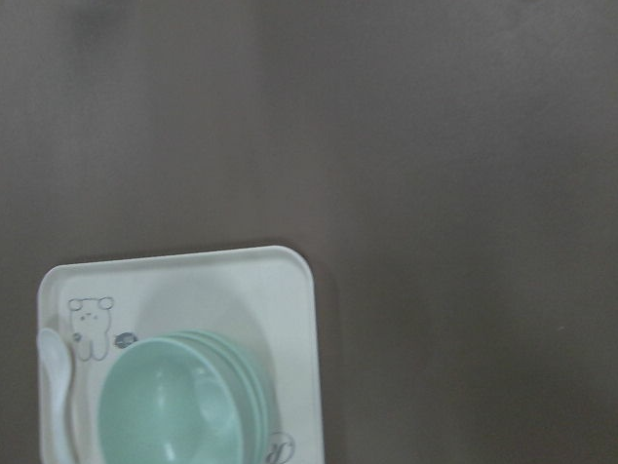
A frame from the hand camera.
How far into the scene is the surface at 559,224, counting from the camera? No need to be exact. 32 cm
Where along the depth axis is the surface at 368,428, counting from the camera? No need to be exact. 36 cm
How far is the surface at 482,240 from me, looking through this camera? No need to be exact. 34 cm
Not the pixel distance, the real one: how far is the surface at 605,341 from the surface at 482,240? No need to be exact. 10 cm
